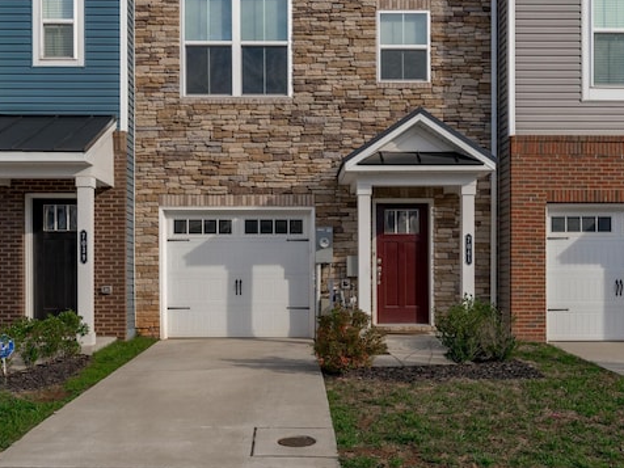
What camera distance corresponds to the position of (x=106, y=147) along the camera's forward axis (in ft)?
37.2

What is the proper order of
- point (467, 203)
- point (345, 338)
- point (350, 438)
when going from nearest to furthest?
point (350, 438)
point (345, 338)
point (467, 203)

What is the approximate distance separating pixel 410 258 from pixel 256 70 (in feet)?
14.9

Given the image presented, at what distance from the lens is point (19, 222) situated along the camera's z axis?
11.8m

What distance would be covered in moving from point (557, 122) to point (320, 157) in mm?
4269

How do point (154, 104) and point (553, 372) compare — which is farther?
point (154, 104)

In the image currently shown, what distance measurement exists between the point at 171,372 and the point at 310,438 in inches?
140

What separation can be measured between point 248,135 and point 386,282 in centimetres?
374

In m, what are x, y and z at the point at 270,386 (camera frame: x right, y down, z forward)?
(-0.52, 1.90, 8.30)

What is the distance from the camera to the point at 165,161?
40.8 ft

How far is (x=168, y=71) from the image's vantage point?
40.8 feet

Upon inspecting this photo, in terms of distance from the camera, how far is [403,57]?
12.6 meters

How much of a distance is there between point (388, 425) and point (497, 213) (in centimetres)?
695

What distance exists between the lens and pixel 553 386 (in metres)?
8.20

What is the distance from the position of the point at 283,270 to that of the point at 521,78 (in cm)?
550

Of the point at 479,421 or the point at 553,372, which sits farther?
the point at 553,372

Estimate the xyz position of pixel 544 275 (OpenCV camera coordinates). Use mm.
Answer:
(4081, 738, 11761)

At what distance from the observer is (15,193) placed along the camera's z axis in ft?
38.7

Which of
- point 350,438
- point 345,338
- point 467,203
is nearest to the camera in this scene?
point 350,438

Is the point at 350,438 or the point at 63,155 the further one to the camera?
the point at 63,155

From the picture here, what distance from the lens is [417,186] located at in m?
12.0

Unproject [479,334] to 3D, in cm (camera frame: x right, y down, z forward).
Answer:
(231, 140, 924)

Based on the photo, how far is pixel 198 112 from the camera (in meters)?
12.4
